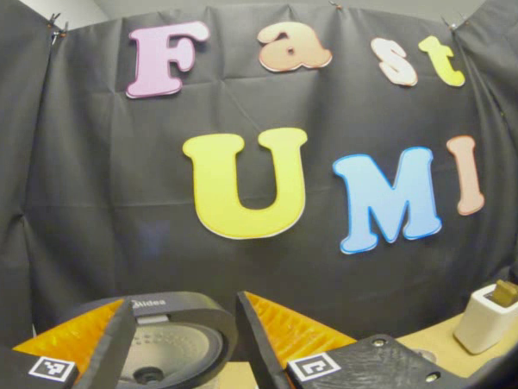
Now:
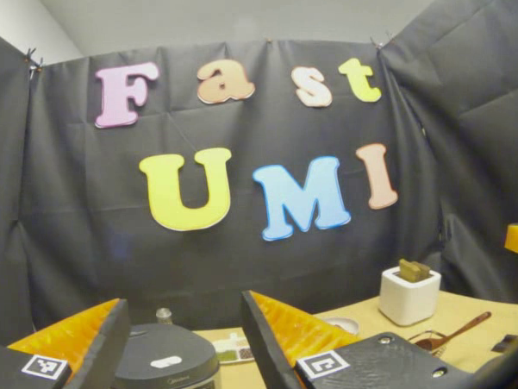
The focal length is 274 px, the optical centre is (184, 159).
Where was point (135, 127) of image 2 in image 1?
[179, 98]
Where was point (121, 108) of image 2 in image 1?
[161, 74]
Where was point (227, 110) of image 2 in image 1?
[299, 81]
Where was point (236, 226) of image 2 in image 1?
[308, 234]
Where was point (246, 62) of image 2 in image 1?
[316, 27]
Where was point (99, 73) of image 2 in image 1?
[134, 34]
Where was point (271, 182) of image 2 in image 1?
[355, 176]
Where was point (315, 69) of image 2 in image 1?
[395, 42]
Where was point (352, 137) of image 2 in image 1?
[440, 126]
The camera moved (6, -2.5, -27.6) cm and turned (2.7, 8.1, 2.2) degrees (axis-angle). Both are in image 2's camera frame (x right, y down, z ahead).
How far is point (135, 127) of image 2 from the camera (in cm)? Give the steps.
Match in image 1: (179, 98)
Lens distortion: too large to triangulate
Depth by eye ≈ 112.6 cm
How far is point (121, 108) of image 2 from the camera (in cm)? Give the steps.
Match in image 1: (161, 74)
Lens distortion: too large to triangulate
Depth by eye ≈ 115.9 cm
